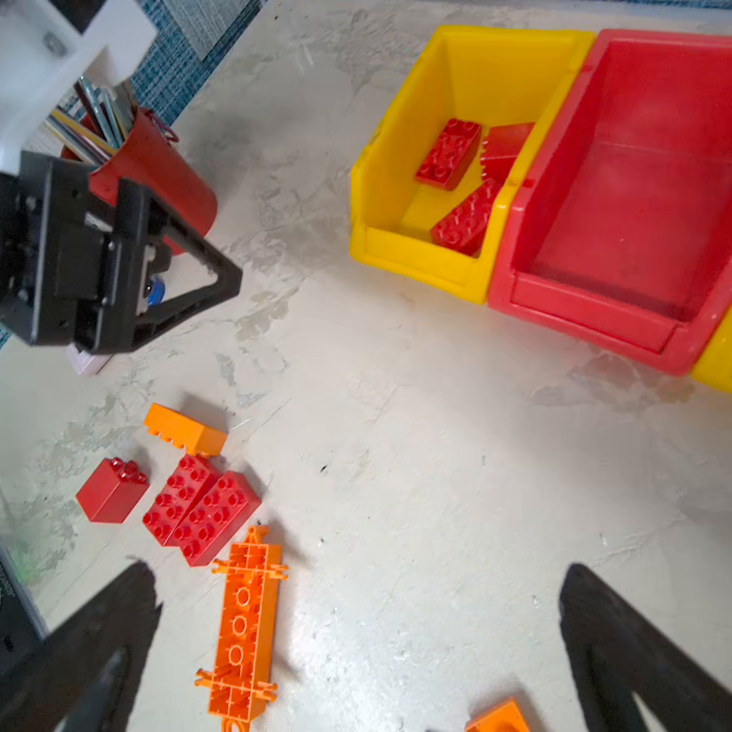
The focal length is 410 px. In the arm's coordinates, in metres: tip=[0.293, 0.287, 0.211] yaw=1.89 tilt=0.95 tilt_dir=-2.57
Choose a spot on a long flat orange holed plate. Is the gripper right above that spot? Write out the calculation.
Long flat orange holed plate: pixel (244, 627)
Where the gripper would land: (461, 581)
Gap right in the picture: about -0.147 m
Gap up in the picture: about -0.028 m
Picture right, in the arm's axes = (cos(yaw), sin(yaw)) = (cos(1.89), sin(1.89)) = (-0.314, 0.949)
Picture up, in the arm's axes = (-sin(yaw), cos(yaw)) = (-0.949, -0.314)
Move = gap right * picture right + gap up * picture up = -0.147 * (-0.314, 0.949) + (-0.028) * (-0.949, -0.314) = (0.073, -0.131) m
Goal = tip + move = (0.293, 0.287) + (0.073, -0.131) = (0.366, 0.156) m
Distance to move = sqrt(0.073^2 + (-0.131)^2) = 0.150 m
Lined up (within 0.02 m)? 0.150 >= 0.02, so no
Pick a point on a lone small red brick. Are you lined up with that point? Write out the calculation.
Lone small red brick: pixel (112, 488)
Where the gripper would land: (461, 581)
Gap right in the picture: about -0.279 m
Gap up in the picture: about 0.062 m
Picture right, in the arm's axes = (cos(yaw), sin(yaw)) = (cos(1.89), sin(1.89)) = (-0.314, 0.949)
Picture up, in the arm's axes = (-sin(yaw), cos(yaw)) = (-0.949, -0.314)
Move = gap right * picture right + gap up * picture up = -0.279 * (-0.314, 0.949) + 0.062 * (-0.949, -0.314) = (0.029, -0.284) m
Goal = tip + move = (0.293, 0.287) + (0.029, -0.284) = (0.322, 0.003) m
Distance to move = sqrt(0.029^2 + (-0.284)^2) = 0.285 m
Lined up (within 0.02 m)? 0.285 >= 0.02, so no
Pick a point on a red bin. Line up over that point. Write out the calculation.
Red bin: pixel (596, 317)
Where the gripper would land: (461, 581)
Gap right in the picture: about 0.101 m
Gap up in the picture: about 0.139 m
Picture right, in the arm's axes = (cos(yaw), sin(yaw)) = (cos(1.89), sin(1.89)) = (-0.314, 0.949)
Picture up, in the arm's axes = (-sin(yaw), cos(yaw)) = (-0.949, -0.314)
Move = gap right * picture right + gap up * picture up = 0.101 * (-0.314, 0.949) + 0.139 * (-0.949, -0.314) = (-0.164, 0.052) m
Goal = tip + move = (0.293, 0.287) + (-0.164, 0.052) = (0.129, 0.339) m
Distance to move = sqrt((-0.164)^2 + 0.052^2) = 0.172 m
Lined up before moving (within 0.02 m)? 0.172 >= 0.02, so no
